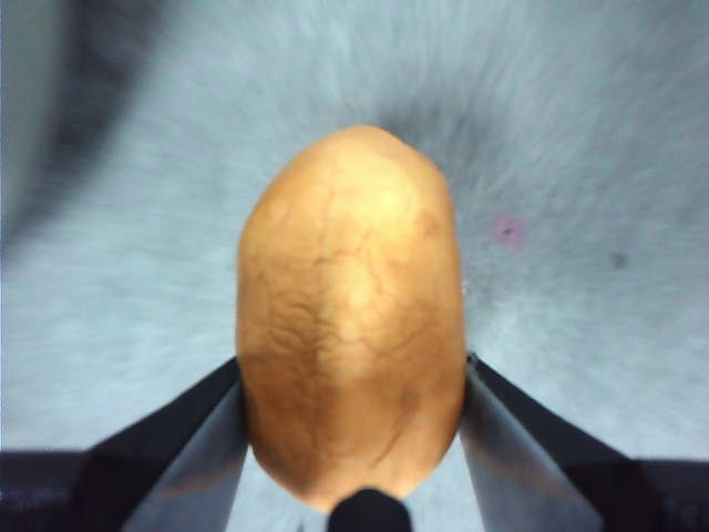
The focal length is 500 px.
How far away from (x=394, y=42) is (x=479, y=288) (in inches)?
3.47

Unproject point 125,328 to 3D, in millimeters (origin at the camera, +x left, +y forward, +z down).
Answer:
(90, 190, 24)

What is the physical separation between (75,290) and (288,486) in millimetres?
133

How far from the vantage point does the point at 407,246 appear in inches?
3.74

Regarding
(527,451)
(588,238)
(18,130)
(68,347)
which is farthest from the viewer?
(68,347)

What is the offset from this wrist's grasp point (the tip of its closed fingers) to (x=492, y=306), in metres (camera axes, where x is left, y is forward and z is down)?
(-0.045, 0.040, -0.011)

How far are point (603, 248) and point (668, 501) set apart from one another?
4.96 inches

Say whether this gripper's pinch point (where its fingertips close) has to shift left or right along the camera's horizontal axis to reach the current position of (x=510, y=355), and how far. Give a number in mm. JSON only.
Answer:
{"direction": "right", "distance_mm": 51}

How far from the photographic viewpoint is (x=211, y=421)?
0.302 feet

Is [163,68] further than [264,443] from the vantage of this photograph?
Yes

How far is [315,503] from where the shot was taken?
0.332 ft

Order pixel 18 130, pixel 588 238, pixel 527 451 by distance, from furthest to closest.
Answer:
pixel 588 238, pixel 18 130, pixel 527 451

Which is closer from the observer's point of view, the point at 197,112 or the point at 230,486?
the point at 230,486

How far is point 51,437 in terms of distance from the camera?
19.7 cm

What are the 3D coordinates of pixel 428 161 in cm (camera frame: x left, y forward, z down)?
(-1.5, 11.3, -2.3)

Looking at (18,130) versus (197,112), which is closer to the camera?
(18,130)

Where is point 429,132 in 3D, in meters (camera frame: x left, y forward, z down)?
(-0.022, 0.170, -0.045)

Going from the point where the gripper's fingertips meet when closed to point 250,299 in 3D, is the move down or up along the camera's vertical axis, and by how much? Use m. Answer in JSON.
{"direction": "up", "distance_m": 0.019}

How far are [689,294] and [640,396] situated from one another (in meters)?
0.038

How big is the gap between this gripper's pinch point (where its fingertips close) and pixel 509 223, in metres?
0.074

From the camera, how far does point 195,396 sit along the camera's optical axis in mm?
100

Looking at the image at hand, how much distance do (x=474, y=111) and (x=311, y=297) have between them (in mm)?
106

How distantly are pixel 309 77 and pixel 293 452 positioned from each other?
0.414 ft

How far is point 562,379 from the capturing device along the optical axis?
173mm

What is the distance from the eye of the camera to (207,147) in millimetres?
179

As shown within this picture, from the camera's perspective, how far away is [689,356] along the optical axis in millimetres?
168

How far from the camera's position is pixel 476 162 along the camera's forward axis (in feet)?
0.557
